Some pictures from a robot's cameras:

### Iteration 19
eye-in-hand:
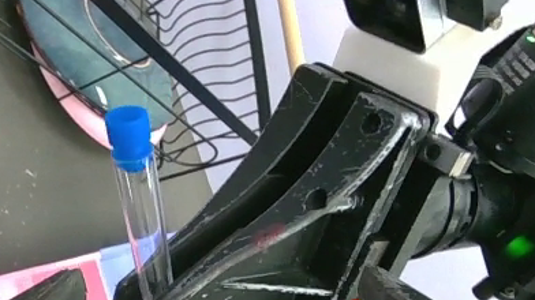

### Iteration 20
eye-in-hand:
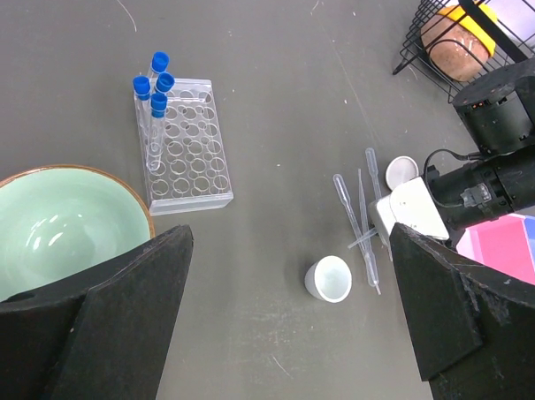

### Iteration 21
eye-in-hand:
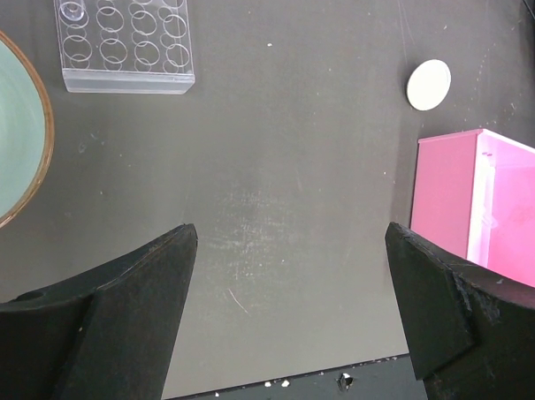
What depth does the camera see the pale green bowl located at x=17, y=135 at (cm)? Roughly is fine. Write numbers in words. Eighteen centimetres
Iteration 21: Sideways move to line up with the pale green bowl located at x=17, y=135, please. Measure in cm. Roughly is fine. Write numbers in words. Left fourteen centimetres
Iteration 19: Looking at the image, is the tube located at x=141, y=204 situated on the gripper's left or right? Left
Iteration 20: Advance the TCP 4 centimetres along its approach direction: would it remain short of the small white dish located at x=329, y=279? Yes
